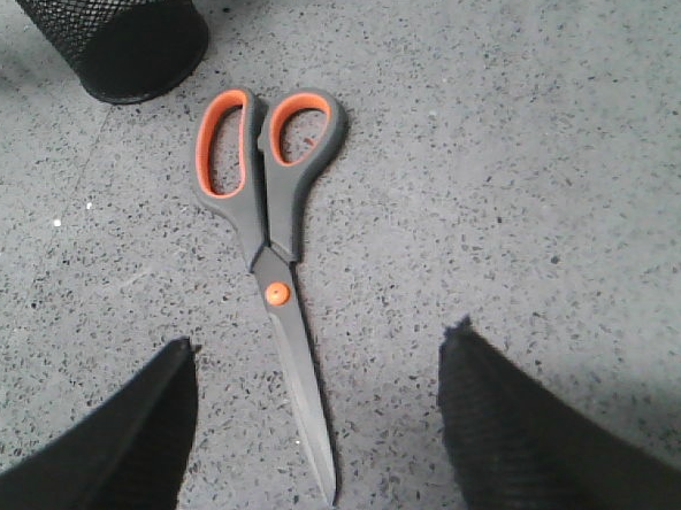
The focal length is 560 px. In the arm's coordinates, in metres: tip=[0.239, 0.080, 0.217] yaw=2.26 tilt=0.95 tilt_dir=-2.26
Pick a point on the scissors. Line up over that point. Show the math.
Scissors: at (265, 208)
Where the gripper would land: (400, 459)
Error right in the image ≈ -0.049 m
Error up in the image ≈ 0.109 m
Image right, in the arm's axes = (cos(yaw), sin(yaw)) = (cos(2.26), sin(2.26)) = (-0.636, 0.772)
Image up, in the arm's axes = (-sin(yaw), cos(yaw)) = (-0.772, -0.636)
Move = error right × image right + error up × image up = -0.049 × (-0.636, 0.772) + 0.109 × (-0.772, -0.636) = (-0.053, -0.107) m
Goal = tip + move = (0.239, 0.080) + (-0.053, -0.107) = (0.186, -0.027) m
Distance to move = √((-0.053)² + (-0.107)²) = 0.119 m
Lined up before the move (within 0.02 m)? 0.119 ≥ 0.02, so no
